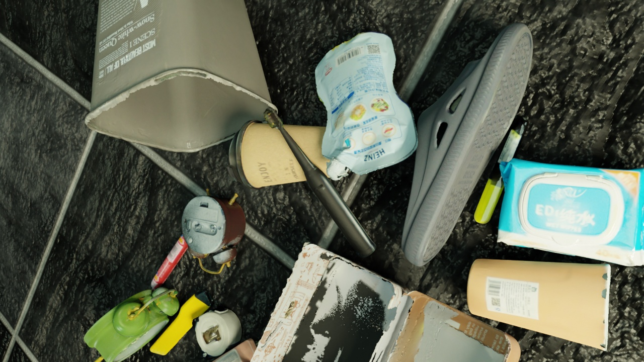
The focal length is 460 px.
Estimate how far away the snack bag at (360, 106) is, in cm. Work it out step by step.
Edges: (343, 42), (378, 169)
Physical size across the line of sight ~ 15.2 cm
Apparent size = sqrt((378 - 343)**2 + (169 - 42)**2) = 132 px
Depth = focal length * physical size / apparent size = 460 * 15.2 / 132 = 53.0 cm
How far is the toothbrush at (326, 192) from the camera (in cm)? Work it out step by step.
Edges: (265, 109), (370, 254)
Physical size across the line of sight ~ 21.1 cm
Apparent size = sqrt((370 - 265)**2 + (254 - 109)**2) = 179 px
Depth = focal length * physical size / apparent size = 460 * 21.1 / 179 = 54.2 cm
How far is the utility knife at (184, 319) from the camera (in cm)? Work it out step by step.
Edges: (206, 294), (153, 353)
Physical size across the line of sight ~ 12.2 cm
Apparent size = sqrt((206 - 153)**2 + (353 - 294)**2) = 79 px
Depth = focal length * physical size / apparent size = 460 * 12.2 / 79 = 71.0 cm
